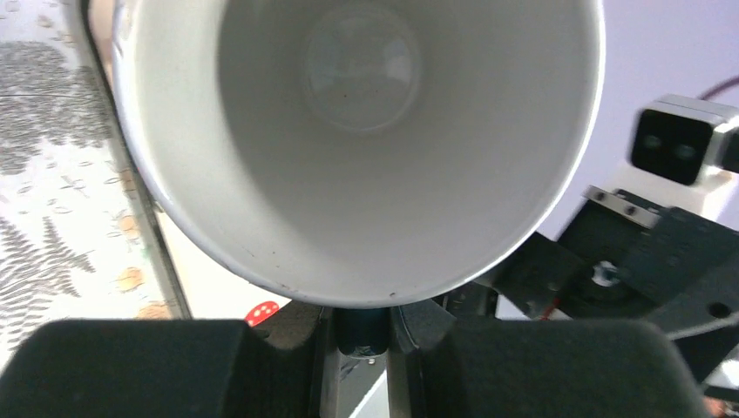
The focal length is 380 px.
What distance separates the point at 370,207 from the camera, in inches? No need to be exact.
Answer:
4 in.
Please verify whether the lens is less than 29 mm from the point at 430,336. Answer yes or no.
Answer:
No.
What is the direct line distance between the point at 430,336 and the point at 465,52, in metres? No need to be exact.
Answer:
0.09 m.
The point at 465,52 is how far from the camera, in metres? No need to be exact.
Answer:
0.11 m.
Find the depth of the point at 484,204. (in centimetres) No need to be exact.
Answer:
9 cm.
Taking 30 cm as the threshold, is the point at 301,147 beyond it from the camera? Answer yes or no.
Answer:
No.
